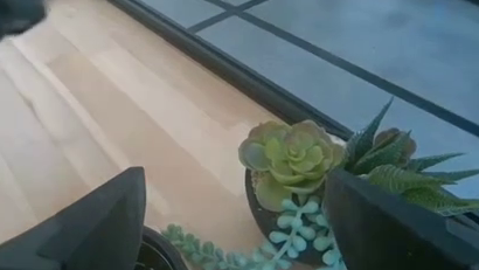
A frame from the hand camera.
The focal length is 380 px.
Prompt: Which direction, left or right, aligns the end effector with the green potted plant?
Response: right

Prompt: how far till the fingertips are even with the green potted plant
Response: 133 mm

